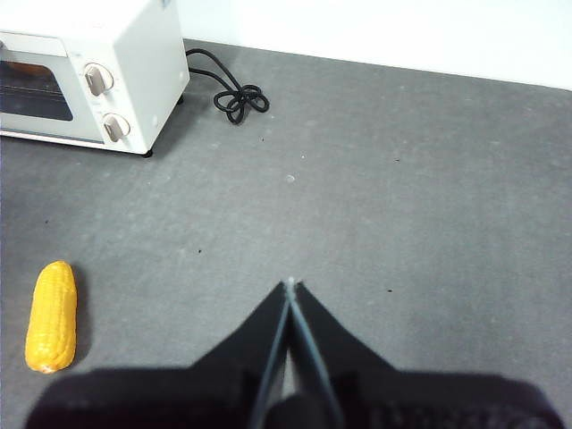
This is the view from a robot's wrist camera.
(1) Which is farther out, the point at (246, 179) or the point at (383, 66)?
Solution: point at (383, 66)
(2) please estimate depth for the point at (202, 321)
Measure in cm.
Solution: 46.8
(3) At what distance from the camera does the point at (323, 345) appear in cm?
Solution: 8.8
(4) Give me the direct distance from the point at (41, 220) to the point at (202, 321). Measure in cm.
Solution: 27.1
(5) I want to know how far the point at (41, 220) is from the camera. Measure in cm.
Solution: 54.4
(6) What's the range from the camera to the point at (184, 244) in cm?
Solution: 53.4
